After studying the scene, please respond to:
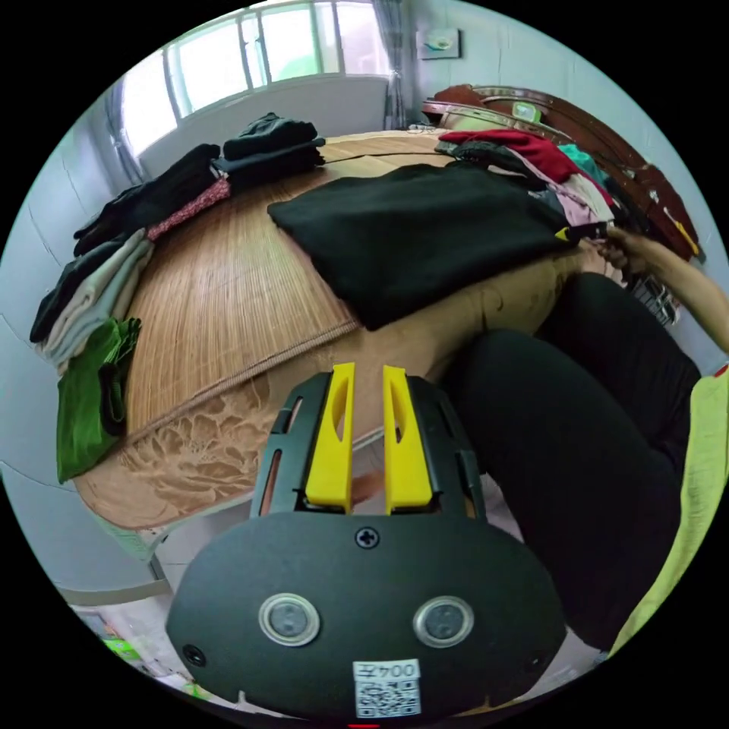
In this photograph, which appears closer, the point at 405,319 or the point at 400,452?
the point at 400,452

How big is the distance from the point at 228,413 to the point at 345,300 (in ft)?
0.695

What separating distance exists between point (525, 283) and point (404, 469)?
1.385 ft

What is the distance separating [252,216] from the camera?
1.477ft

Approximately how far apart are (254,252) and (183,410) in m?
0.325

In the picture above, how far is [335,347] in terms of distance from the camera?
0.853ft

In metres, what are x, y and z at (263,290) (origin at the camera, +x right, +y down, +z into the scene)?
(-0.167, -0.129, 0.305)

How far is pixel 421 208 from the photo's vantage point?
0.321m

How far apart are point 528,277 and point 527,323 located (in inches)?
4.21

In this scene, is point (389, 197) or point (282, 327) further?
point (389, 197)

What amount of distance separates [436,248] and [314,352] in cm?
23.1

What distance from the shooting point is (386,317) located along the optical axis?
24.7 cm

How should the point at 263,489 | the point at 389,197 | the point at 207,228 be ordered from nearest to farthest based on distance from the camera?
the point at 263,489 → the point at 389,197 → the point at 207,228

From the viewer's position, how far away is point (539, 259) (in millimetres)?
309

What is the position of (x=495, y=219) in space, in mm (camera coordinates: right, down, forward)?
(262, -310, 326)

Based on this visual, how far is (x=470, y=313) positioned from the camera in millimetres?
295

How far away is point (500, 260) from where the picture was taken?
280 mm

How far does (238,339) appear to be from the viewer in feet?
0.869

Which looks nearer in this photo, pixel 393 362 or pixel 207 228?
pixel 393 362

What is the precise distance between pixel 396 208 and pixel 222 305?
34.2cm

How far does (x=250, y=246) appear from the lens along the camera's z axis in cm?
37.4

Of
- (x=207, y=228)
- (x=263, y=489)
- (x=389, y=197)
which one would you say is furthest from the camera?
(x=207, y=228)

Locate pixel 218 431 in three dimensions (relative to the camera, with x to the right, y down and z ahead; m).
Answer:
(-0.204, 0.082, 0.244)
